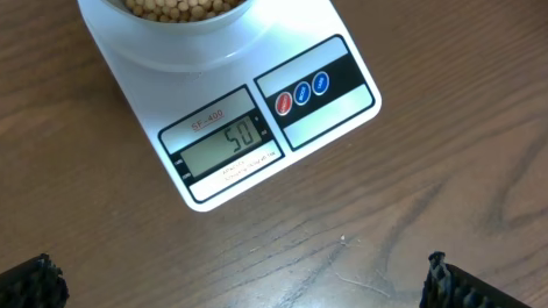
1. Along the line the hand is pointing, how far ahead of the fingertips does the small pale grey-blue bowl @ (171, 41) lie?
6.1 in
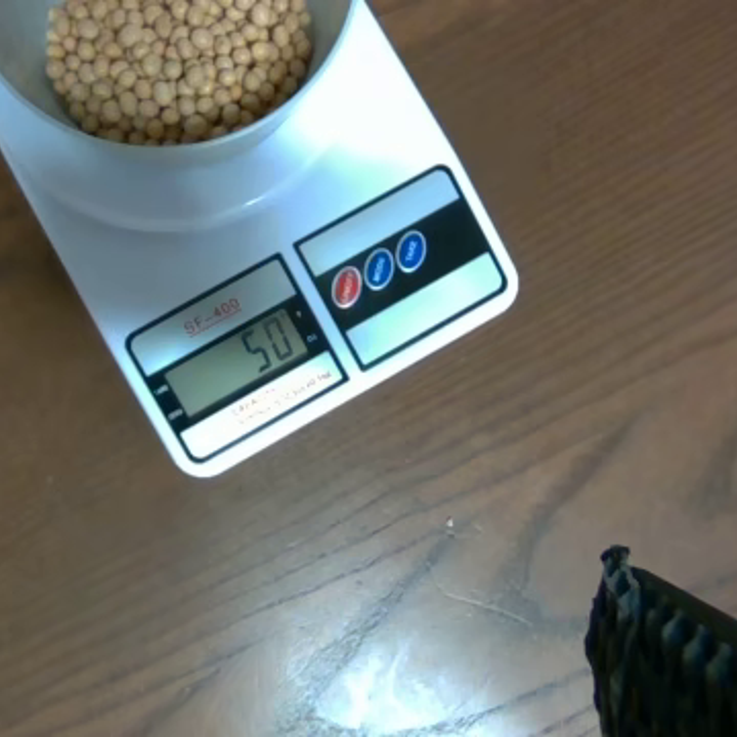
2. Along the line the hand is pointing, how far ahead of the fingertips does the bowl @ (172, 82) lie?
6.7 in
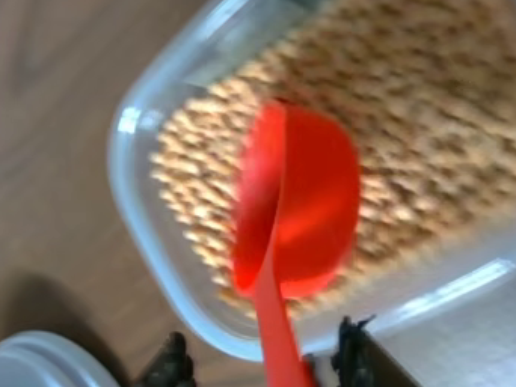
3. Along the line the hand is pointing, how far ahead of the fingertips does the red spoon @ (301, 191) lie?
2.6 in
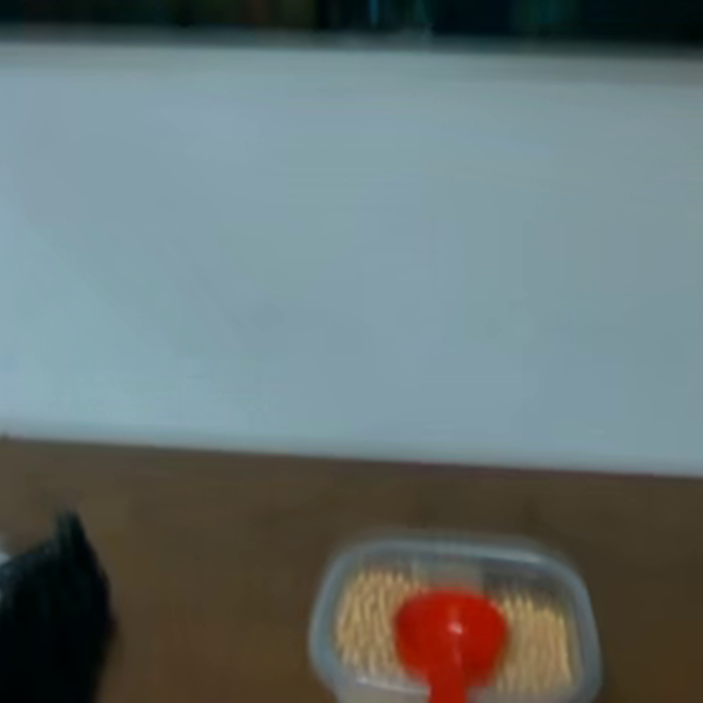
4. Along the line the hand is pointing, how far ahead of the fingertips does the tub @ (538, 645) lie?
8.2 in
